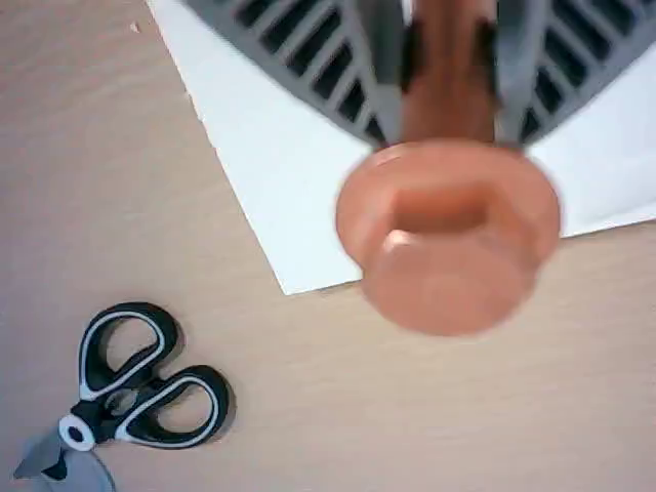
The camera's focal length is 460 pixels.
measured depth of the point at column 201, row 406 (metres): 0.269
